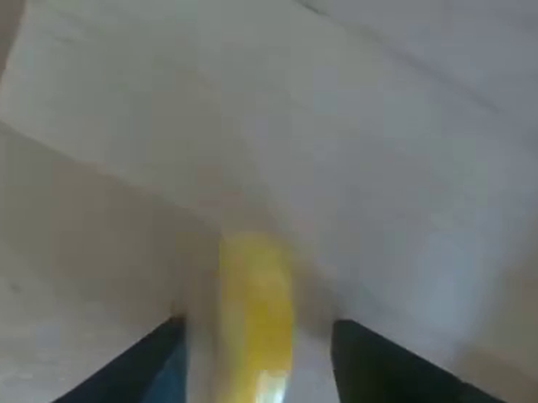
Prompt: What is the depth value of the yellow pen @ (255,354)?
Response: 10.3 cm.

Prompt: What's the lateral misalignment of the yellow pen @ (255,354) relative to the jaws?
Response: 0.3 cm left.

